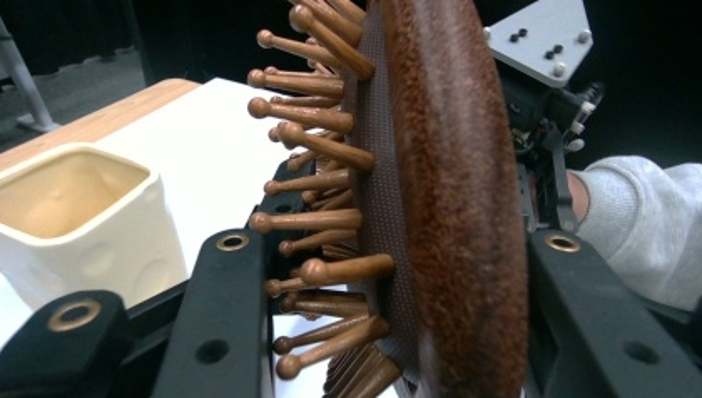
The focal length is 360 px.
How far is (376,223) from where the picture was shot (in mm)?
78

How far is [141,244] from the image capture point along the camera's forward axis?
227 millimetres

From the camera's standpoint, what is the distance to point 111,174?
0.251m

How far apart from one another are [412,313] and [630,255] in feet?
0.955

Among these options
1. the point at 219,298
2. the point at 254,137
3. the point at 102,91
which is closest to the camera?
the point at 219,298

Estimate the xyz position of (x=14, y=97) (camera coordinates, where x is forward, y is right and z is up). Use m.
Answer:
(1.706, -1.592, 0.479)

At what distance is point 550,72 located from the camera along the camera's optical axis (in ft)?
0.615

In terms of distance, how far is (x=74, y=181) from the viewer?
0.816 ft

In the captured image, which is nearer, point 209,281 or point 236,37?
point 209,281

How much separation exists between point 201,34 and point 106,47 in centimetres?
129.3

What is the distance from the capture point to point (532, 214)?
222 millimetres

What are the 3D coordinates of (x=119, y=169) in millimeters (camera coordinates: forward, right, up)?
(245, -157, 20)

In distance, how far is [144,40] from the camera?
1.306 meters

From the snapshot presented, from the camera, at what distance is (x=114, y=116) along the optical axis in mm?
518

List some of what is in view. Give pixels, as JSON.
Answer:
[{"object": "cream square cup", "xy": [79, 216]}]

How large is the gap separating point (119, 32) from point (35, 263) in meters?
2.505

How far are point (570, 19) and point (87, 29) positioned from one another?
248.5 cm
